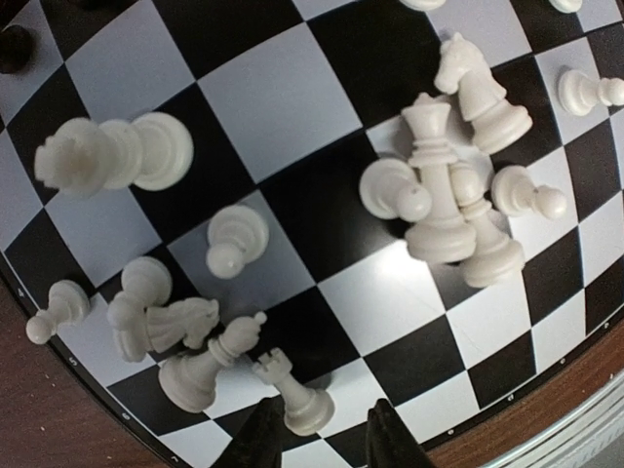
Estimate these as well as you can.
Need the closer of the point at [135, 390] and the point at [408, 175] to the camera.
The point at [408, 175].

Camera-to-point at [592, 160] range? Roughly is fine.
9cm.

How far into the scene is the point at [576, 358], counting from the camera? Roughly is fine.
12cm.

